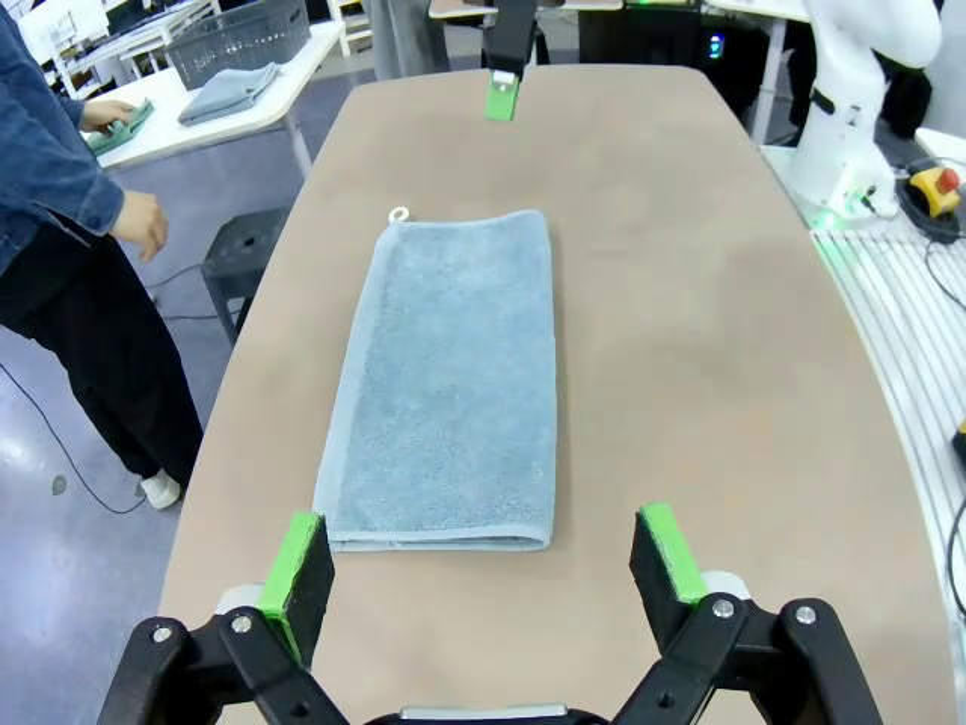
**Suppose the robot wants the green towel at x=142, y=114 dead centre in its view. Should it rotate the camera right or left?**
left

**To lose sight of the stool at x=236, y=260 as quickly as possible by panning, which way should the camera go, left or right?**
right

